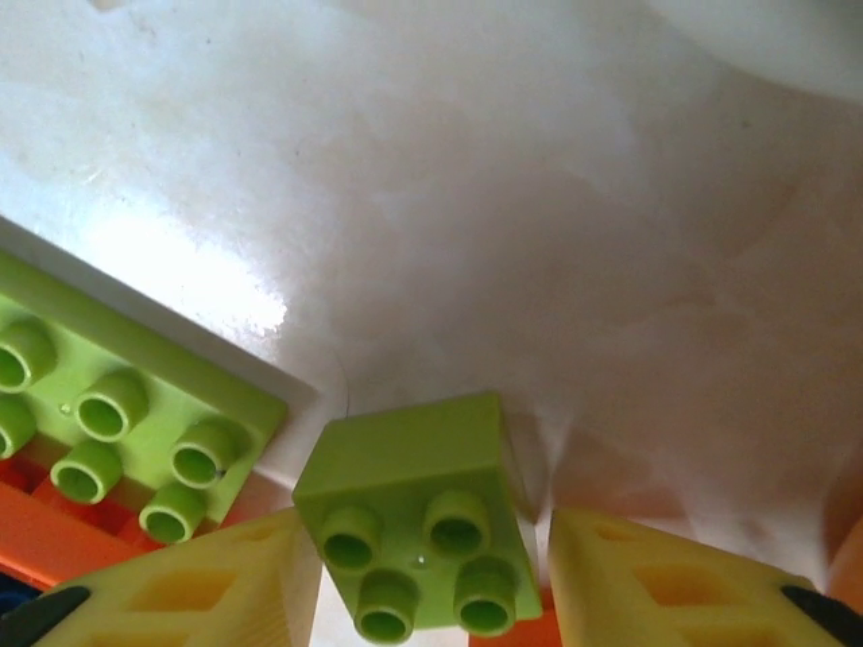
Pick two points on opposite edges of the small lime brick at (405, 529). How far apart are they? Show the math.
Actual span ≈ 3.0 cm
Opposite edges: (317, 547), (516, 508)
Span in the image = √((516 - 317)² + (547 - 508)²) = 203 px
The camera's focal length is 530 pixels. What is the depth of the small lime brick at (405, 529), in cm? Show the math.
Depth = focal length · actual span / span in the image = 530 · 3.0 / 203 = 7.8 cm
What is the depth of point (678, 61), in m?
0.066
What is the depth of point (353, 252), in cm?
8.1
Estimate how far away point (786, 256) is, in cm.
7.5
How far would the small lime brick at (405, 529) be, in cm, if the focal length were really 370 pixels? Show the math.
Depth = focal length · actual span / span in the image = 370 · 3.0 / 203 = 5.5 cm
